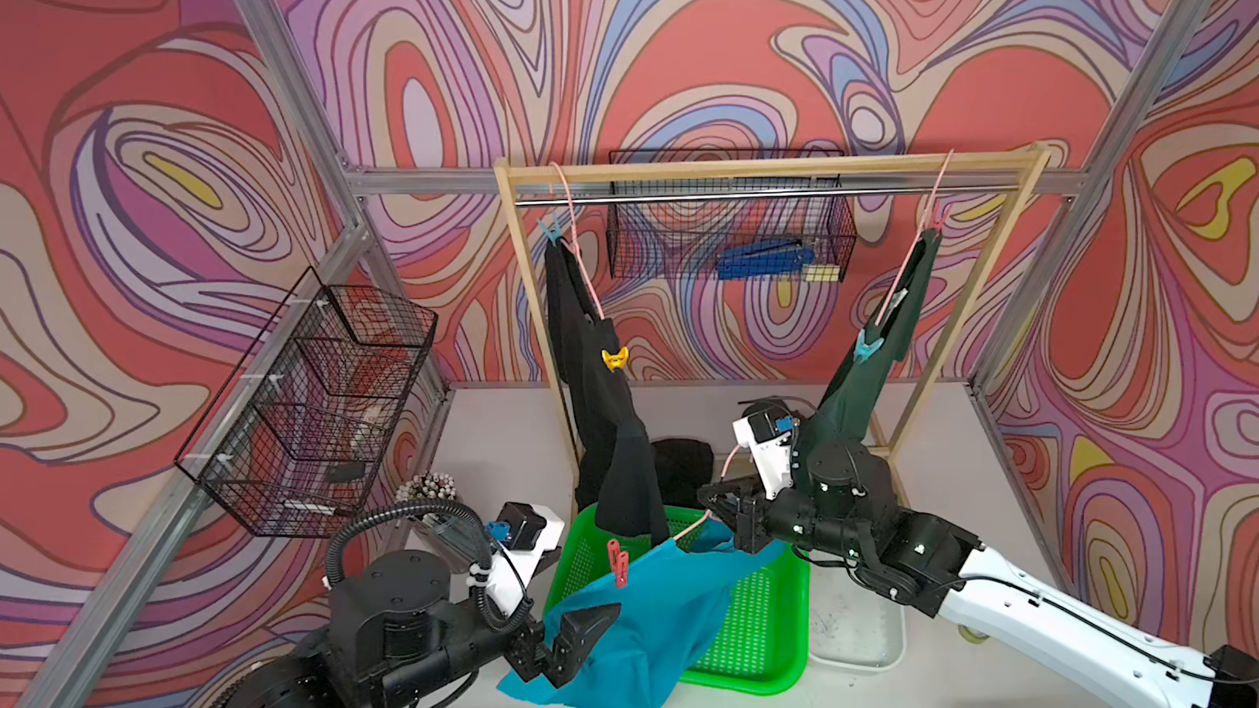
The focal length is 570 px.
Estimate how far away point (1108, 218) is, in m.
0.901
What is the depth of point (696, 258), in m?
1.051
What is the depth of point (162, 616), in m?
0.616
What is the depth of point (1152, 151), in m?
0.820
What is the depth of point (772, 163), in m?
0.625
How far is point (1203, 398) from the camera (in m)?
0.727
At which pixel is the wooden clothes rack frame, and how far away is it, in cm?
(509, 173), 60.6 cm
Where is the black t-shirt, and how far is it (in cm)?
(623, 479), 68.1 cm
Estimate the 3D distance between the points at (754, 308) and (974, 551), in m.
0.739
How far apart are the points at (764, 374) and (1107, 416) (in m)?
0.620
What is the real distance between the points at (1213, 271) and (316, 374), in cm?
119.9
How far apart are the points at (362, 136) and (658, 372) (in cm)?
66.3
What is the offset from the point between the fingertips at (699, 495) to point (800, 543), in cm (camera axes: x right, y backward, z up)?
10.2, 9.3, -4.0
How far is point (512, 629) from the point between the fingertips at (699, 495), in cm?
27.6
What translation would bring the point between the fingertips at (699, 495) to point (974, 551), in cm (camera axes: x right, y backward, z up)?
24.0, 17.3, -3.3
